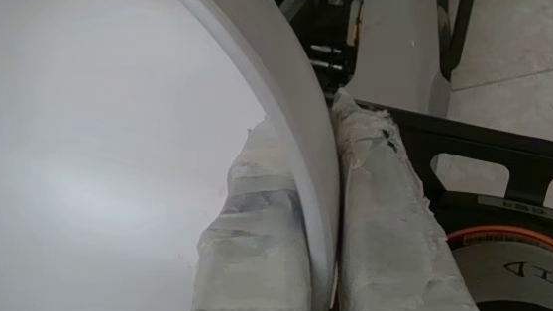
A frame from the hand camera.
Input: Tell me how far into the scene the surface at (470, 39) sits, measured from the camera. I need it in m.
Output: 1.073
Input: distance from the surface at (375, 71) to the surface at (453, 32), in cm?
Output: 11.8
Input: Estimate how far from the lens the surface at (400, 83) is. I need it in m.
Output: 0.873
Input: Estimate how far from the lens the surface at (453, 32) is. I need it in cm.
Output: 87.1
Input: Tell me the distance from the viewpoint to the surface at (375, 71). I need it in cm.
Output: 88.2
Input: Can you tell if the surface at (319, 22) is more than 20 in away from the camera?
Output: yes
